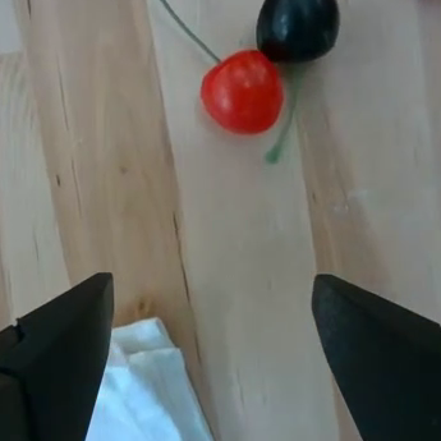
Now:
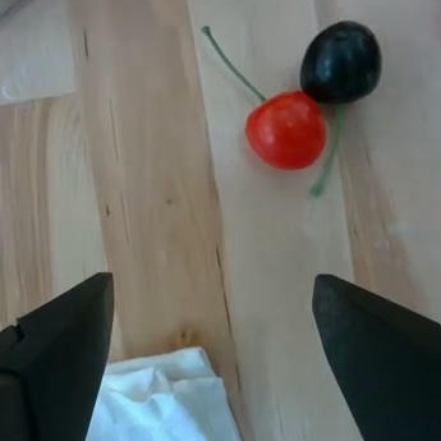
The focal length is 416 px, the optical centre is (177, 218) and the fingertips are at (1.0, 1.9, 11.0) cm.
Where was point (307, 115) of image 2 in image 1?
[264, 76]
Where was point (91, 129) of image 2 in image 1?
[38, 93]
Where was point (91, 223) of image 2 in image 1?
[41, 193]
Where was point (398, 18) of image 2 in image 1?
out of view
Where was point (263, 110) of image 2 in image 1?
[219, 71]
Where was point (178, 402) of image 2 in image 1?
[133, 374]
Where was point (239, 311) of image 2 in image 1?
[198, 280]
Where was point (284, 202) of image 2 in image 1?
[241, 168]
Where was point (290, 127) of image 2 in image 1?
[247, 88]
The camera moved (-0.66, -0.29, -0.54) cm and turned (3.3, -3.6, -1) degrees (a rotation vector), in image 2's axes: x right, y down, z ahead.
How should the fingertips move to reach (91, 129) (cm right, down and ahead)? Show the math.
Match in image 1: (38, 93)
Lens distortion: small
Corrected for the turn = (38, 93) rotated by (-3.3, 3.6, 1) degrees = (70, 119)
Shift in x = 70 − 91 = -21 px
Pixels from centre = 70 − 177 = -107 px
Depth = (focal length × move right − pixels from centre × move ahead) / shift = (416 × (-0.66) − (-107) × (-0.54)) / (-21) = (-274.56 − 57.78) / (-21) = -332.34 / (-21) = 15.8 cm
Right of the camera = (x − centre x) × depth / focal length = (91 − 177) × 15.8 / 416 = -3.3 cm
Down from the camera = (y − centre y) × depth / focal length = (129 − 218) × 15.8 / 416 = -3.4 cm
From the fingertips = (right, down, depth) − fingertips = (-3.3, -3.4, 15.8) − (1.0, 1.9, 11.0) = (-4.3, -5.3, 4.8) cm
Between the fingers? no
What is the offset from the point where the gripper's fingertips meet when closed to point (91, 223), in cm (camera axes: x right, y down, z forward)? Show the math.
Match in image 1: (41, 193)
Lens distortion: small
Corrected for the turn = (41, 193) rotated by (-3.3, 3.6, 1) degrees = (70, 215)
Shift in x = 70 − 91 = -21 px
Pixels from centre = 70 − 177 = -107 px
Depth = (focal length × move right − pixels from centre × move ahead) / shift = (416 × (-0.66) − (-107) × (-0.54)) / (-21) = (-274.56 − 57.78) / (-21) = -332.34 / (-21) = 15.8 cm
Right of the camera = (x − centre x) × depth / focal length = (91 − 177) × 15.8 / 416 = -3.3 cm
Down from the camera = (y − centre y) × depth / focal length = (223 − 218) × 15.8 / 416 = 0.2 cm
From the fingertips = (right, down, depth) − fingertips = (-3.3, 0.2, 15.8) − (1.0, 1.9, 11.0) = (-4.3, -1.7, 4.8) cm
Between the fingers? no
